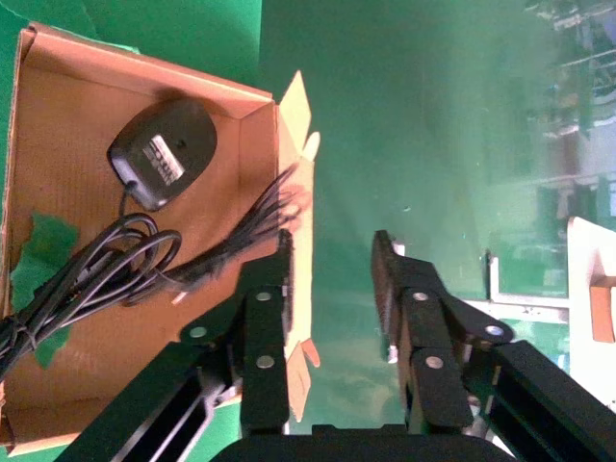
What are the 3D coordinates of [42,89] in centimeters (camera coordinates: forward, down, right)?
(27.7, -9.4, -17.6)

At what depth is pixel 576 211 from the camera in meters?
3.271

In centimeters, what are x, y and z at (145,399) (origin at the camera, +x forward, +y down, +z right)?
(8.1, 3.3, -3.2)

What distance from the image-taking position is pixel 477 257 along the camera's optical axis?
2.219 meters

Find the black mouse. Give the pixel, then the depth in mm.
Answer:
[164,152], 282 mm

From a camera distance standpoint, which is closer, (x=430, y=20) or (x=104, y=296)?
(x=104, y=296)

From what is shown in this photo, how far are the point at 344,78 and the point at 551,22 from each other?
2437 millimetres

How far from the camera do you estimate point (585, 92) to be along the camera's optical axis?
3.488 meters

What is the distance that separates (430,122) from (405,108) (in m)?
0.200

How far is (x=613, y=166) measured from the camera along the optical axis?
12.955 ft

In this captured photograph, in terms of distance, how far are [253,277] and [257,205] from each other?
0.230 m

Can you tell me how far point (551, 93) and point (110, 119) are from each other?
346.6 centimetres

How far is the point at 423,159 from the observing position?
1938 mm

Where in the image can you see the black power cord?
(97, 269)

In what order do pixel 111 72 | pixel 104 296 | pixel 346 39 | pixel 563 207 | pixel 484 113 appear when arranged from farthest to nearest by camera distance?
pixel 563 207, pixel 484 113, pixel 346 39, pixel 111 72, pixel 104 296

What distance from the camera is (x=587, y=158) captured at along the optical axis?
3461 mm

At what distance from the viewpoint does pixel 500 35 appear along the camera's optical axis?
256.9cm

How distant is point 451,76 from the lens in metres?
2.151

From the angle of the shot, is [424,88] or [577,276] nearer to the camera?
[577,276]
